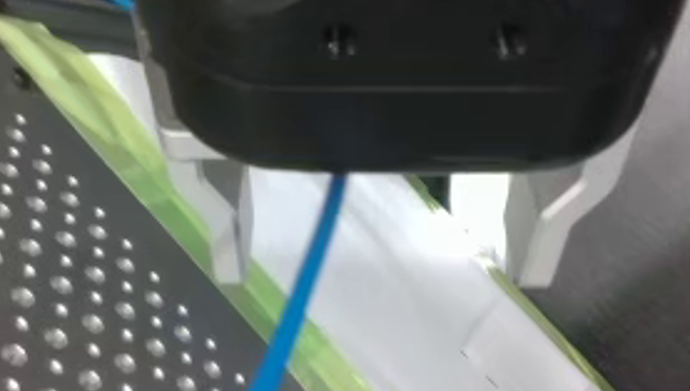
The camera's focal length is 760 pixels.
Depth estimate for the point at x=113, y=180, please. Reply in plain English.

Approximately 37.4 cm.

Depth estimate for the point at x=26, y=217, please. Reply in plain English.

Approximately 30.7 cm.

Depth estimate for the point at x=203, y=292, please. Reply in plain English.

Approximately 35.7 cm.

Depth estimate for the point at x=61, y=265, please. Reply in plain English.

Approximately 30.2 cm.

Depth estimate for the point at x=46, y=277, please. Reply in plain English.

Approximately 29.1 cm.

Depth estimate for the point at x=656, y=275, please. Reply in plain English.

Approximately 77.2 cm.

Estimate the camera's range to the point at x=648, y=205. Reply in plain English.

It's roughly 77.3 cm from the lens.

